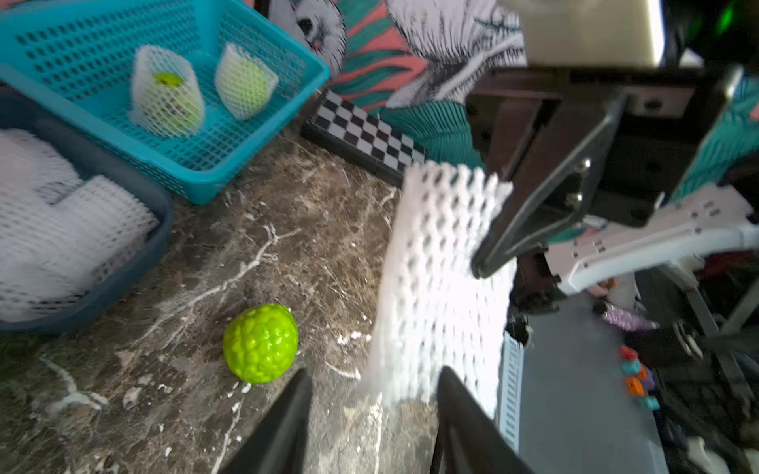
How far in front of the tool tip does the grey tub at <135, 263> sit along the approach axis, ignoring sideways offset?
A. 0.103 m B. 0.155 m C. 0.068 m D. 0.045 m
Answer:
B.
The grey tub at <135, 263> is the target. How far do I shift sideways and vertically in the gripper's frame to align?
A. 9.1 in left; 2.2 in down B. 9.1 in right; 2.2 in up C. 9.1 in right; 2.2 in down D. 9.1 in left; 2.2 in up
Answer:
A.
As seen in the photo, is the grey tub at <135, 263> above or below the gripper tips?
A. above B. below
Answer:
A.
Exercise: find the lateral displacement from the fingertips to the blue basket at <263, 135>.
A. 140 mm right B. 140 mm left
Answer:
B.
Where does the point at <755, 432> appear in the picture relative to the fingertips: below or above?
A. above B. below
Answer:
B.
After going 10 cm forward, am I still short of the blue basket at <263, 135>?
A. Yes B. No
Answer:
A.
